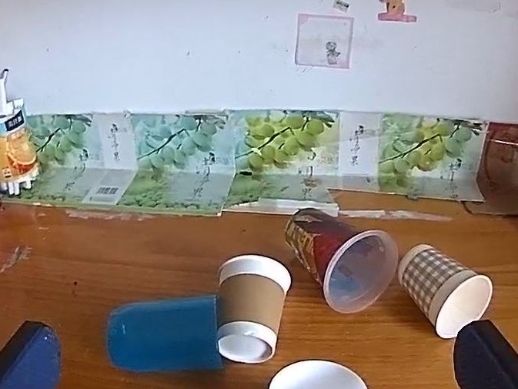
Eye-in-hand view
<question>If the blue cup seen at (163, 335) is towed to the left on screen, is it being pulled toward the brown-sleeved cup seen at (249, 308)?</question>
<answer>no</answer>
<question>If a tool sweeps the blue cup seen at (163, 335) leftward in the camera image, does the blue cup seen at (163, 335) get closer to the brown-sleeved cup seen at (249, 308)?</question>
<answer>no</answer>
